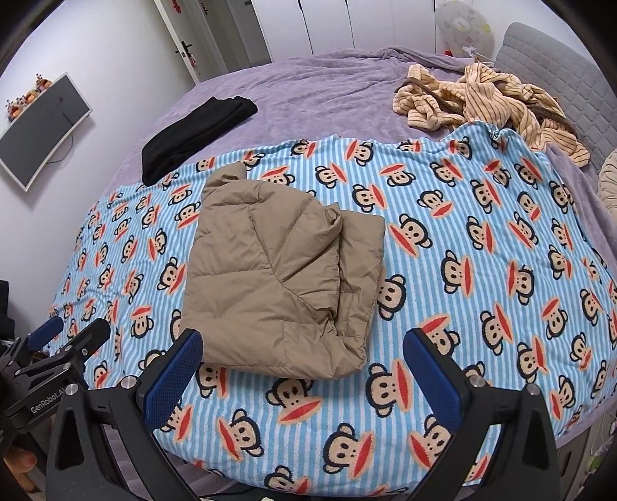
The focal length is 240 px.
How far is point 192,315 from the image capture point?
294mm

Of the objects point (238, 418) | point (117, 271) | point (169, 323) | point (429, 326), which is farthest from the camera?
point (117, 271)

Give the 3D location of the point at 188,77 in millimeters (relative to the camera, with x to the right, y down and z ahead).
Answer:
(-1157, -1739, 1674)

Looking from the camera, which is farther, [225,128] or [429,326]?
[225,128]

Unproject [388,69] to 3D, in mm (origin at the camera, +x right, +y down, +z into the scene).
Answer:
(374, -839, 820)

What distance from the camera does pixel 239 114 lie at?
71.2 cm

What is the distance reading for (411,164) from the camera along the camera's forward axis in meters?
0.509

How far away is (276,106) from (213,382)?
84.2 centimetres

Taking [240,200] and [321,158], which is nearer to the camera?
[240,200]

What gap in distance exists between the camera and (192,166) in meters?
0.620

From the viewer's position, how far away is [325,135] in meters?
0.619

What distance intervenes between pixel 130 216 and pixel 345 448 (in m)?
0.792

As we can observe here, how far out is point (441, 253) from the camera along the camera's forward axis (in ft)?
1.266

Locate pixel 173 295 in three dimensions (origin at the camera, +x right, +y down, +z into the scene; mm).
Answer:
(-271, 88, 421)

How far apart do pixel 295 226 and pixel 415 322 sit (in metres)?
0.232

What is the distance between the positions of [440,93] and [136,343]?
1.082m

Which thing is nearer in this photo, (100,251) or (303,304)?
(303,304)

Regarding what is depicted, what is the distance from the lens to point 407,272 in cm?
38.1

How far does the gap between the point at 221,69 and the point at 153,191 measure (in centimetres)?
295.8

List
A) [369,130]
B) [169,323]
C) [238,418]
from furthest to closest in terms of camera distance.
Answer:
1. [369,130]
2. [169,323]
3. [238,418]

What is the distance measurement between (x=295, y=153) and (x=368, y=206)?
0.247 meters

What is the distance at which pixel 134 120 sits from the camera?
131.0cm

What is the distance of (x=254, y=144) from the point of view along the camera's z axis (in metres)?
0.640
